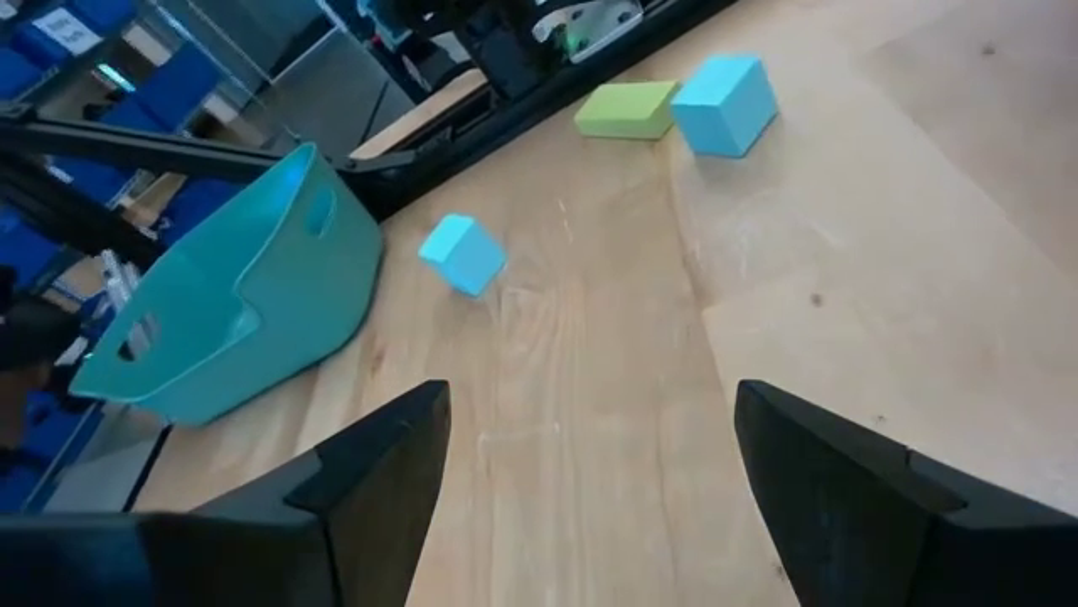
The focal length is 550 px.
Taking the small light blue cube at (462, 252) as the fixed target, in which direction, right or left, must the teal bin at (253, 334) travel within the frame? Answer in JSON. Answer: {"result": "right"}
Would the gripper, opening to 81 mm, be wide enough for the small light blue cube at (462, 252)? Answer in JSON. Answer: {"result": true}
